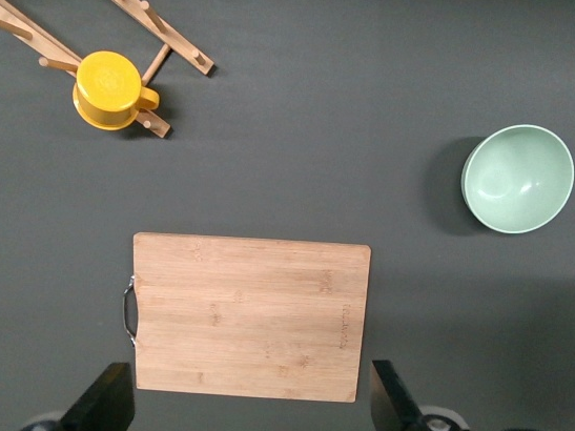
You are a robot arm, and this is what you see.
<question>how far away is the wooden chopping board at [251, 315] from the camera in this shot
(A) 22.8 inches
(B) 14.4 inches</question>
<answer>A</answer>
<question>How far does pixel [411, 418] lie from the point of view of this shot?
(A) 4.4 inches
(B) 3.0 inches</question>
<answer>A</answer>
<question>In this picture, how far from the camera is pixel [305, 364]?
(A) 11.3 inches
(B) 23.2 inches
(C) 97.9 inches
(D) 47.6 inches</question>
<answer>B</answer>
